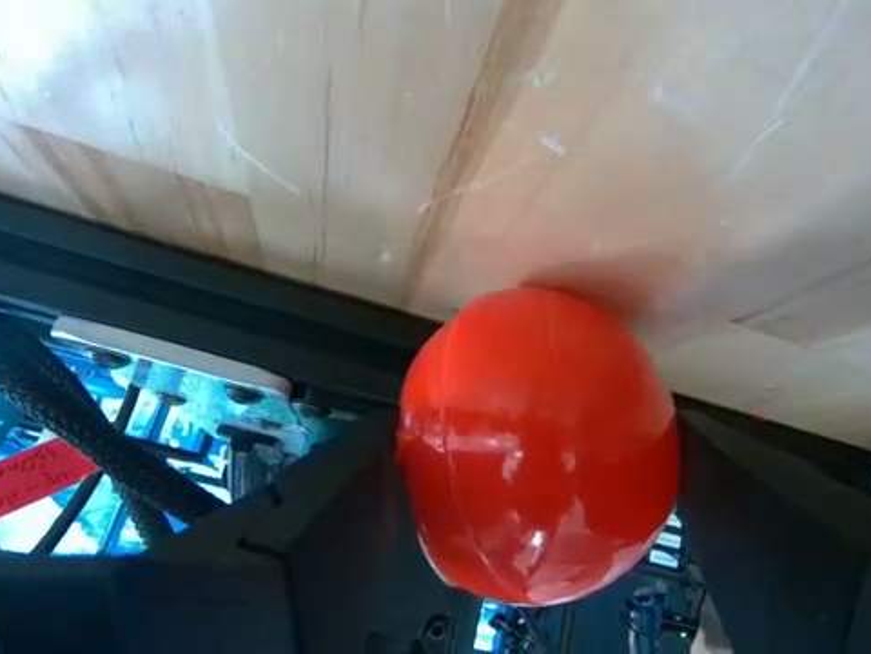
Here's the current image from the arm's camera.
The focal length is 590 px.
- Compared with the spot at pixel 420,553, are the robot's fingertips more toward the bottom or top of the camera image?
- top
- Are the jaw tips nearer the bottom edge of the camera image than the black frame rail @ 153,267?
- yes
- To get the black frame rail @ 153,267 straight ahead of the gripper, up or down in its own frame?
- up
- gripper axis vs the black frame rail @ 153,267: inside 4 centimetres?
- no
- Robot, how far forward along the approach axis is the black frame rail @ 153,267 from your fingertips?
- approx. 3.0 centimetres
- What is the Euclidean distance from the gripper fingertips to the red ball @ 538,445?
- approx. 2.4 centimetres
